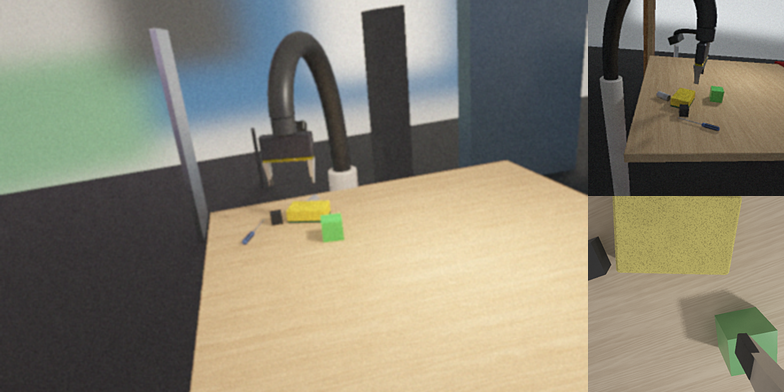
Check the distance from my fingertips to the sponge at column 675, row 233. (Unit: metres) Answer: roughly 0.096 metres
